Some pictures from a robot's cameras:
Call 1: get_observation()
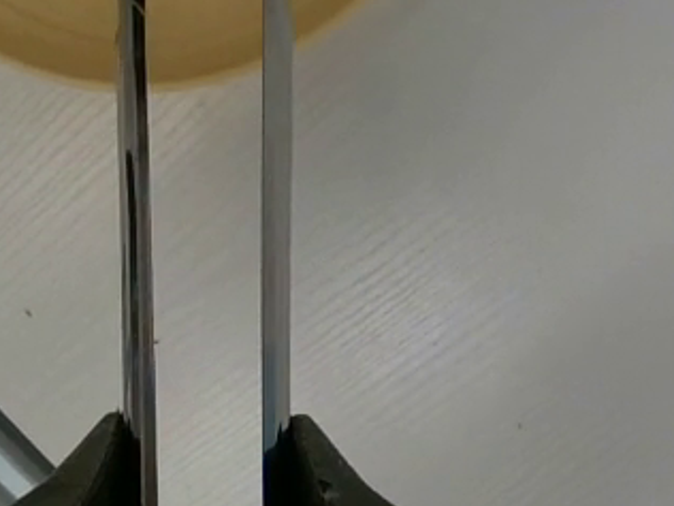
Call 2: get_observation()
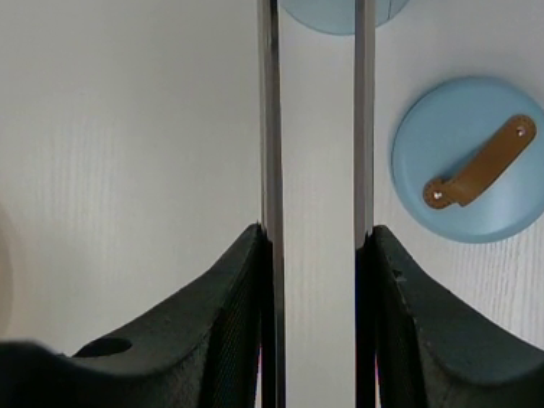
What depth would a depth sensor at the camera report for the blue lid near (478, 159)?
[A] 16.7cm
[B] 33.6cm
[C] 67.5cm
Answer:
[B] 33.6cm
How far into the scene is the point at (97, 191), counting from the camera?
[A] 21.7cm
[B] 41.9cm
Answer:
[B] 41.9cm
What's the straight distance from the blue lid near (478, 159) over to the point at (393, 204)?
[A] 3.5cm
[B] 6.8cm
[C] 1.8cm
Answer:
[B] 6.8cm
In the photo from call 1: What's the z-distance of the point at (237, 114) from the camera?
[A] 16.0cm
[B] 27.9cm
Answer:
[B] 27.9cm
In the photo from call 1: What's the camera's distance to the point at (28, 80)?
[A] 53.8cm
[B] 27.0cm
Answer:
[B] 27.0cm
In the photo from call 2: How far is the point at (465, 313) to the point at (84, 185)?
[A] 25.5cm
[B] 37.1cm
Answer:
[B] 37.1cm
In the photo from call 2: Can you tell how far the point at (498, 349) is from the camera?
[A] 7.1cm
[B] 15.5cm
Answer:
[A] 7.1cm
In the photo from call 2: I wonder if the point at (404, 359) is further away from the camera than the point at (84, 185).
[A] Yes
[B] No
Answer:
[B] No
